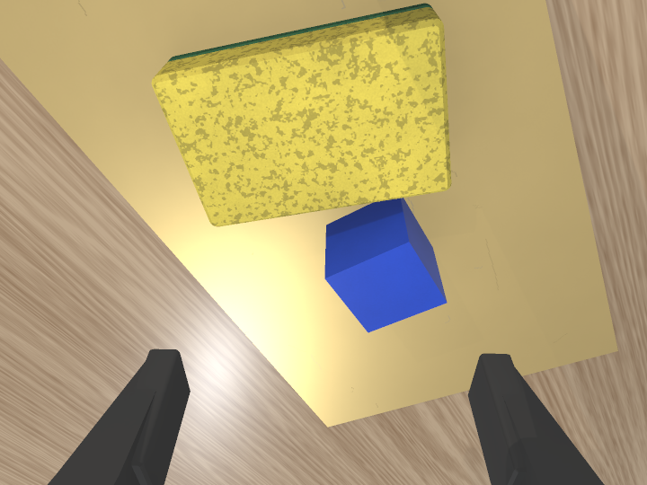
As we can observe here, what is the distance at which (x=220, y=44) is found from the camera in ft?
0.66

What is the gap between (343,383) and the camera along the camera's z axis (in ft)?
1.11

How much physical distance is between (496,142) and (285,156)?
3.94 inches

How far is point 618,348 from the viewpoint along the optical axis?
0.31m

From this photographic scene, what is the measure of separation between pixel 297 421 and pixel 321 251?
17.3 centimetres

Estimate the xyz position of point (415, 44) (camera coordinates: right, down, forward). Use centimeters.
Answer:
(3.3, -7.1, 17.2)

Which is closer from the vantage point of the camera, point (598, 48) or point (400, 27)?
point (400, 27)

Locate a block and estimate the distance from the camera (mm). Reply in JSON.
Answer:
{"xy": [382, 264], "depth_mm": 215}

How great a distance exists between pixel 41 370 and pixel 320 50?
30.4cm

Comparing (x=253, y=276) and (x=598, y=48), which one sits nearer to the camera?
(x=598, y=48)

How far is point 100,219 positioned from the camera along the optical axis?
258 mm

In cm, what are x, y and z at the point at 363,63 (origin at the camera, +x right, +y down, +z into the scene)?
(1.5, -6.6, 17.7)

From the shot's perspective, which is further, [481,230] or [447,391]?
[447,391]

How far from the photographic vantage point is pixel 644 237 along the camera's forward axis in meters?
0.26

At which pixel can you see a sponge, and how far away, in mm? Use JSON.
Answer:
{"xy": [314, 117], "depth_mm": 190}

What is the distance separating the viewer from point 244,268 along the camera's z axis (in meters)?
0.28

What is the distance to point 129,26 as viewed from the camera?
0.644 ft

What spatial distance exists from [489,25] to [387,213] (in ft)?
0.29

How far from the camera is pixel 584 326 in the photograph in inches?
11.75
